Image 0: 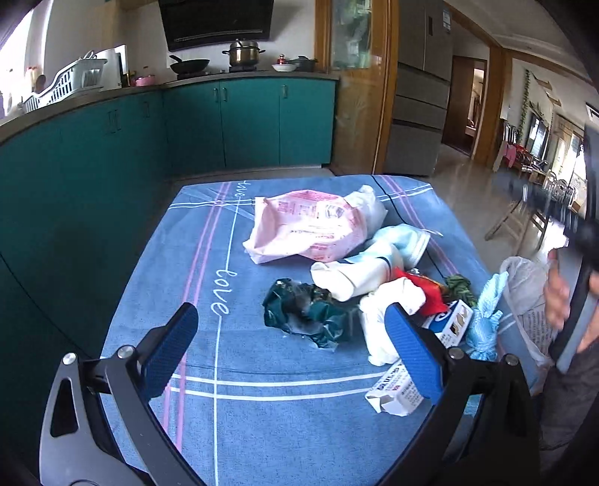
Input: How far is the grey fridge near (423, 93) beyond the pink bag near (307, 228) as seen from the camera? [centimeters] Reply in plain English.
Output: I'd say 112.6 cm.
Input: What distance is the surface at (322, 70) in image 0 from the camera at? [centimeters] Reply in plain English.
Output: Its depth is about 161.3 cm.
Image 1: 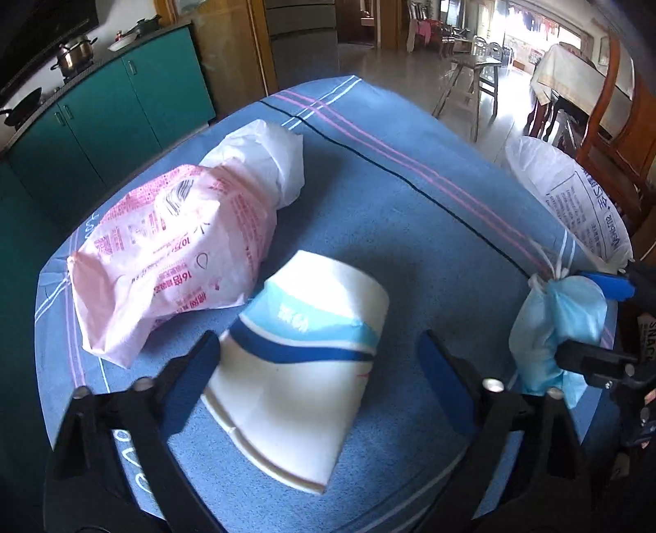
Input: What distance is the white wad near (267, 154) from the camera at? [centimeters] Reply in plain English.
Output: Approximately 13.8 cm.
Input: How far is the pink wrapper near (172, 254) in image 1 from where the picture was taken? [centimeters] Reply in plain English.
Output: The depth is 10.0 cm.
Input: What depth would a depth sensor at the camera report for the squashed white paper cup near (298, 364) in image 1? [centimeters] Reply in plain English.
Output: Looks like 9.2 cm.
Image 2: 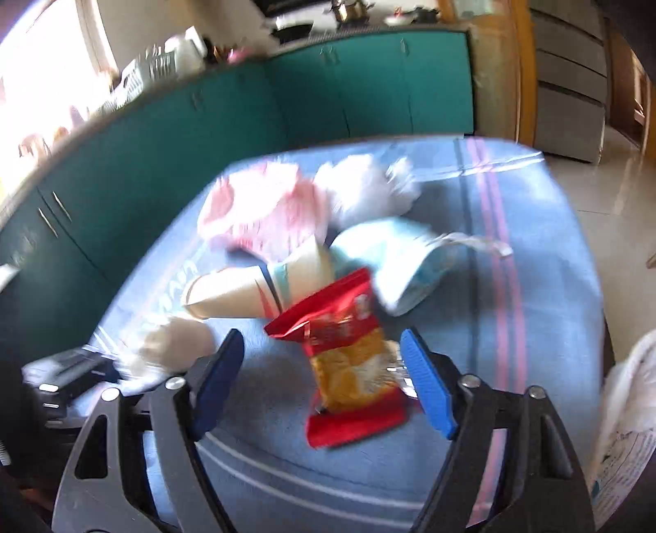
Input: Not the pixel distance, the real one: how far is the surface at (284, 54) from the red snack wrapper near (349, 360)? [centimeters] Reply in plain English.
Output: About 174.1 cm, straight-line.
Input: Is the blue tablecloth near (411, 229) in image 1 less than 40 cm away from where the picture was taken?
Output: Yes.
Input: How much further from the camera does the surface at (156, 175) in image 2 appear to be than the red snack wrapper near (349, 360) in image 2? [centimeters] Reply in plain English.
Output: Roughly 57.2 cm.
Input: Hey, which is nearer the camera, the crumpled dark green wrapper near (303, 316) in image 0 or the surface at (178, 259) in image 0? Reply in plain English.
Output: It looks like the crumpled dark green wrapper near (303, 316) in image 0 is nearer.
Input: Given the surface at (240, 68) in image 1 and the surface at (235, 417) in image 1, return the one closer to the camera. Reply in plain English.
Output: The surface at (235, 417) in image 1, it seems.
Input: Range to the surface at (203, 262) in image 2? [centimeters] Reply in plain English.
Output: Looks like 27.0 cm.
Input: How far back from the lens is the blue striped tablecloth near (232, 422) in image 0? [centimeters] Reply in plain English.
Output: It's roughly 13.9 cm from the lens.
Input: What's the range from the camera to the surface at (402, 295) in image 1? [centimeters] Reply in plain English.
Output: 14.3 cm or so.
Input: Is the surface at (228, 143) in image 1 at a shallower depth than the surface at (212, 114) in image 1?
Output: Yes.
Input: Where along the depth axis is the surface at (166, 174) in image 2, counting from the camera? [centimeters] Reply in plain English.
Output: Roughly 74.2 cm.
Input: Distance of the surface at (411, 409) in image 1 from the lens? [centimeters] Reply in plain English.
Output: The camera is 10.8 cm from the surface at (411, 409) in image 1.
